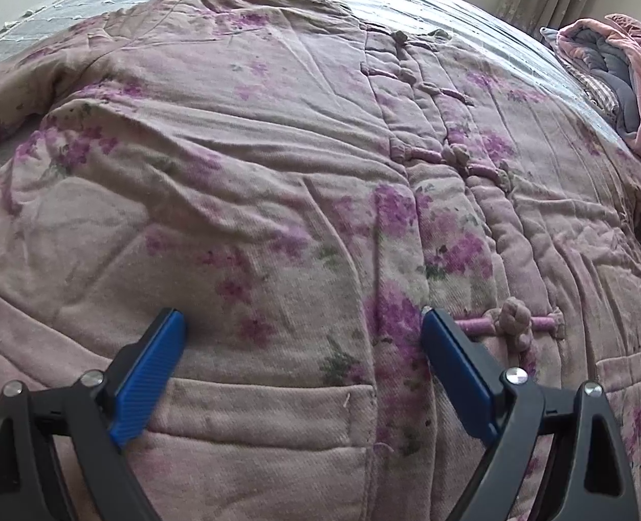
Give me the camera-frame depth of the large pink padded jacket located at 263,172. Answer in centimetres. 13.3 centimetres.
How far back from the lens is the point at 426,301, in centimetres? 12.2 centimetres.
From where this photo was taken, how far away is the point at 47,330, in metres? 0.080 metres.
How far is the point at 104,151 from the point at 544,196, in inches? 10.9 inches.
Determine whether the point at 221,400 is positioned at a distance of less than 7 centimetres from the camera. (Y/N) N.
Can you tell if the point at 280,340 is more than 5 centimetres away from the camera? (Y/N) Y.
